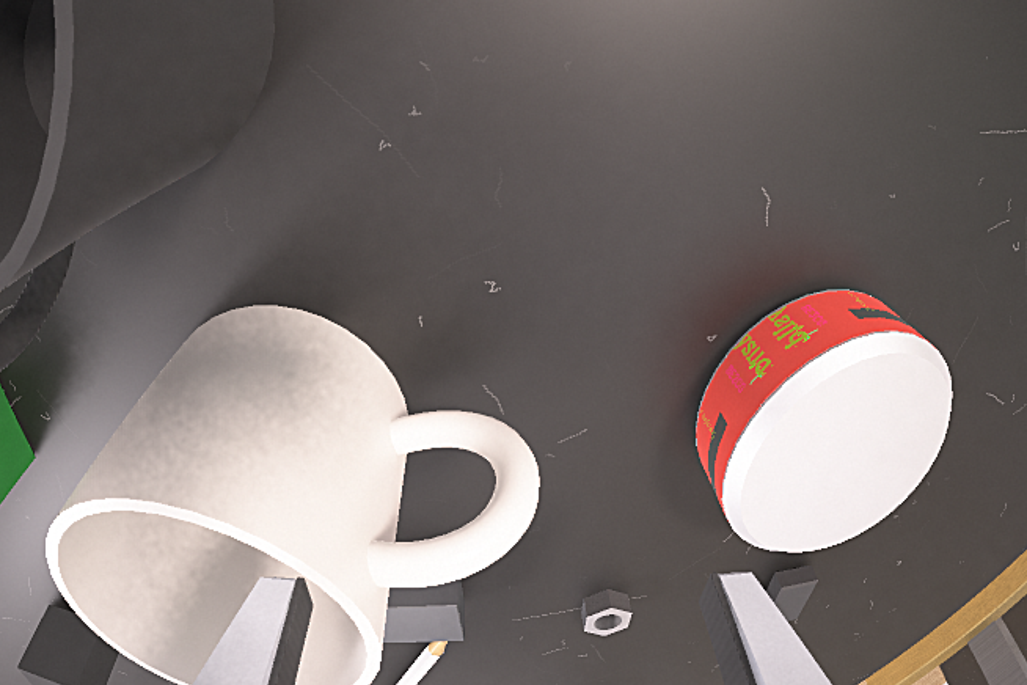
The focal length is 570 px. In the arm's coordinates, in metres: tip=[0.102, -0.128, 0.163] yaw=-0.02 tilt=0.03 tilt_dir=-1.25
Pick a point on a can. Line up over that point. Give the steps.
Can: pixel (822, 421)
Going straight down, the gripper lands at: (497, 398)
Error right in the picture ≈ 0.086 m
Error up in the picture ≈ 0.016 m, after correcting for the viewing angle (in raw pixels, the point is below the landing spot)
Picture right, in the arm's axes = (cos(yaw), sin(yaw)) = (cos(-0.02), sin(-0.02)) = (1.000, -0.020)
Picture up, in the arm's axes = (-sin(yaw), cos(yaw)) = (0.020, 1.000)
Move = error right × picture right + error up × picture up = 0.086 × (1.000, -0.020) + 0.016 × (0.020, 1.000) = (0.086, 0.014) m
Target = tip + move = (0.102, -0.128) + (0.086, 0.014) = (0.188, -0.114) m
Length of the move = √(0.086² + 0.014²) = 0.087 m
Lined up to begin with (within 0.02 m)? 0.087 ≥ 0.02, so no
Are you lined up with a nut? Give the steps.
Nut: pixel (602, 607)
Going straight down, the gripper lands at: (497, 398)
Error right in the picture ≈ 0.046 m
Error up in the picture ≈ -0.099 m
Picture right, in the arm's axes = (cos(yaw), sin(yaw)) = (cos(-0.02), sin(-0.02)) = (1.000, -0.020)
Picture up, in the arm's axes = (-sin(yaw), cos(yaw)) = (0.020, 1.000)
Move = error right × picture right + error up × picture up = 0.046 × (1.000, -0.020) + (-0.099) × (0.020, 1.000) = (0.044, -0.100) m
Target = tip + move = (0.102, -0.128) + (0.044, -0.100) = (0.146, -0.228) m
Length of the move = √(0.044² + (-0.100)²) = 0.109 m
Lined up (within 0.02 m)? 0.109 ≥ 0.02, so no
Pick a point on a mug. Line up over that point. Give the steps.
Mug: pixel (281, 481)
Going straight down, the gripper lands at: (497, 398)
Error right in the picture ≈ -0.043 m
Error up in the picture ≈ 0.024 m, after correcting for the viewing angle (in raw pixels, the point is below the landing spot)
Picture right, in the arm's axes = (cos(yaw), sin(yaw)) = (cos(-0.02), sin(-0.02)) = (1.000, -0.020)
Picture up, in the arm's axes = (-sin(yaw), cos(yaw)) = (0.020, 1.000)
Move = error right × picture right + error up × picture up = -0.043 × (1.000, -0.020) + 0.024 × (0.020, 1.000) = (-0.043, 0.025) m
Target = tip + move = (0.102, -0.128) + (-0.043, 0.025) = (0.059, -0.103) m
Length of the move = √((-0.043)² + 0.025²) = 0.050 m
Lined up to begin with (within 0.02 m)? 0.050 ≥ 0.02, so no
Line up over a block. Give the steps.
Block: pixel (426, 613)
Going straight down, the gripper lands at: (497, 398)
Error right in the picture ≈ -0.024 m
Error up in the picture ≈ -0.084 m
Picture right, in the arm's axes = (cos(yaw), sin(yaw)) = (cos(-0.02), sin(-0.02)) = (1.000, -0.020)
Picture up, in the arm's axes = (-sin(yaw), cos(yaw)) = (0.020, 1.000)
Move = error right × picture right + error up × picture up = -0.024 × (1.000, -0.020) + (-0.084) × (0.020, 1.000) = (-0.026, -0.084) m
Target = tip + move = (0.102, -0.128) + (-0.026, -0.084) = (0.076, -0.212) m
Length of the move = √((-0.026)² + (-0.084)²) = 0.088 m
Lined up to begin with (within 0.02 m)? 0.088 ≥ 0.02, so no
